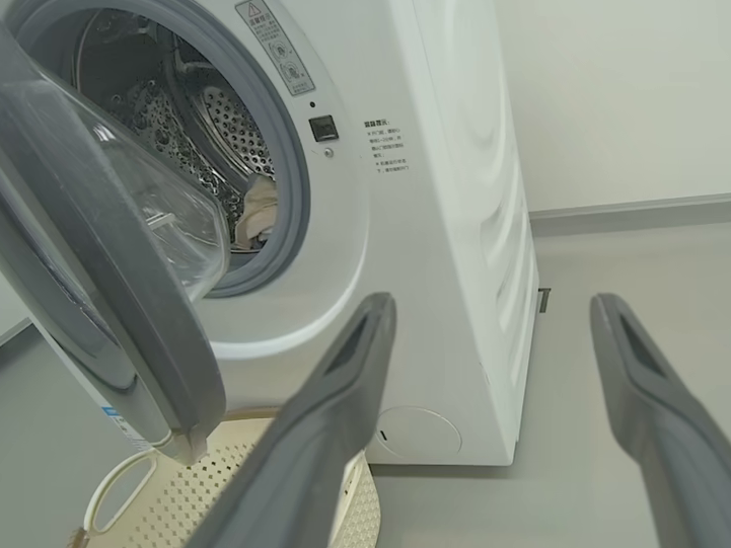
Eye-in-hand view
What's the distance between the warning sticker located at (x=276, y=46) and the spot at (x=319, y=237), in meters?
0.174 m
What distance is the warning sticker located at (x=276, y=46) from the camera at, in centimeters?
43.8 cm
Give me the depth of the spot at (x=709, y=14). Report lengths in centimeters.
77.9 cm
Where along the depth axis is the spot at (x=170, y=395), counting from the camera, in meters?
0.329 m
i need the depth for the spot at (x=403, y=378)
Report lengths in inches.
22.0 in
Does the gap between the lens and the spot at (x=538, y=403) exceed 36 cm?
yes
